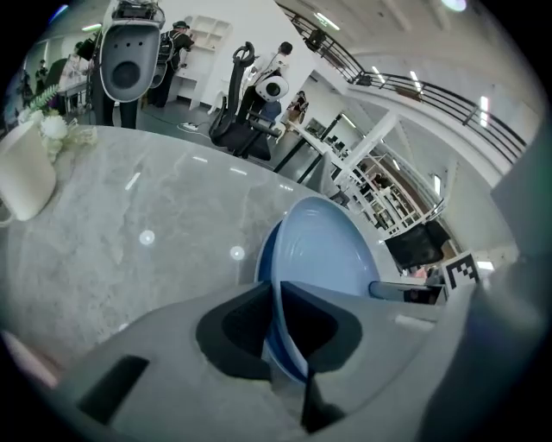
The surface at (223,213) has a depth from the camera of 17 centimetres.
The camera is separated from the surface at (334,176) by 122 centimetres.
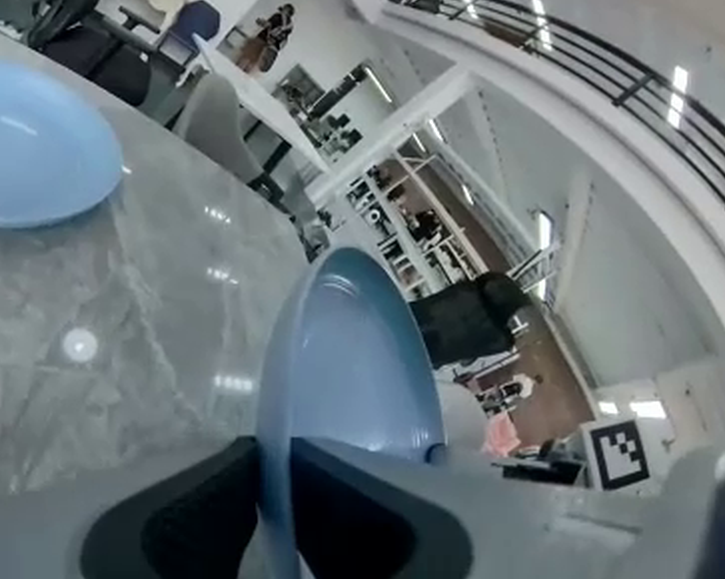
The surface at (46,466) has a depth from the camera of 10 centimetres.
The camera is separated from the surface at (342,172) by 343 centimetres.
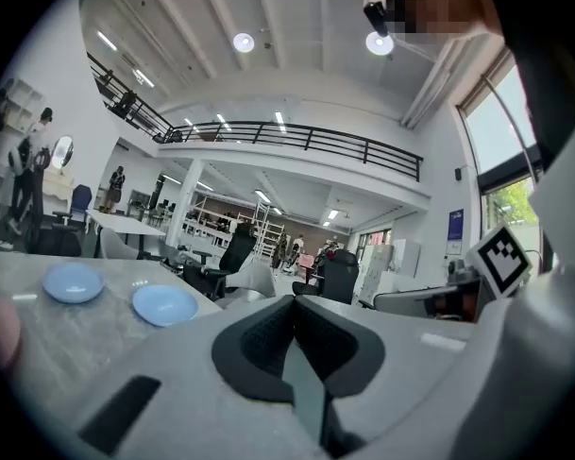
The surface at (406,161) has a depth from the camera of 248 centimetres.
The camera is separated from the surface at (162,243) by 307 centimetres.
